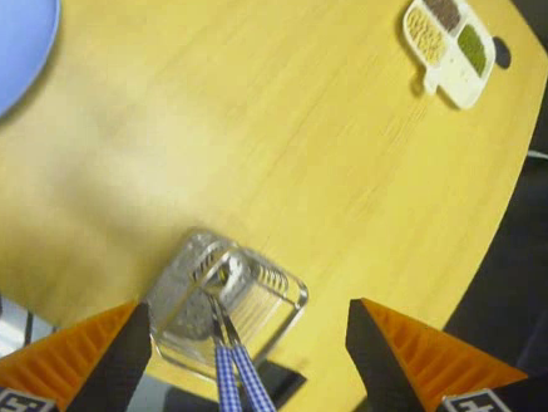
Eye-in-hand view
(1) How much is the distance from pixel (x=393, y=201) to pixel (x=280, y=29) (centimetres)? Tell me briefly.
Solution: Looks like 22.2 cm.
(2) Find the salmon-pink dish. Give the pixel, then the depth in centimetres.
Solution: I can't find the salmon-pink dish in this picture.
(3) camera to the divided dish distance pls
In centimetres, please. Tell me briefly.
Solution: The depth is 41.2 cm.
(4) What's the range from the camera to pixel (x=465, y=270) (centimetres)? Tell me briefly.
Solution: It's 46.0 cm away.
